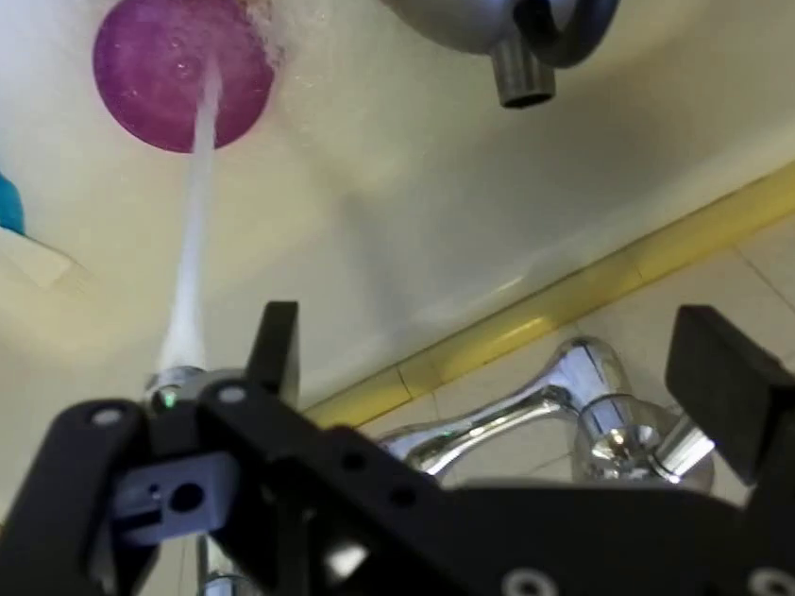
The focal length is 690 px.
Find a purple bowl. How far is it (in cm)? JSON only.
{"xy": [177, 23], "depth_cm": 45.7}
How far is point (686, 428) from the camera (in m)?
0.281
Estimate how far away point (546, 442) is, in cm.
41.0
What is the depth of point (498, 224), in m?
0.511
